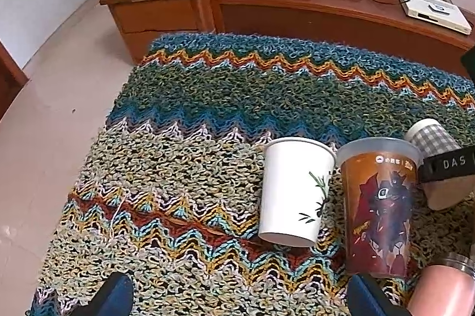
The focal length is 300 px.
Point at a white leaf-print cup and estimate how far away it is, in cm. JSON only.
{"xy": [296, 192], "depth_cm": 24.3}
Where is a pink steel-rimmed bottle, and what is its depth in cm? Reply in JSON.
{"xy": [451, 297], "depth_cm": 18.6}
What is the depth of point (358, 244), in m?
0.23
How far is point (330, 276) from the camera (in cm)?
26.6
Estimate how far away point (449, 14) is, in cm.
85.6
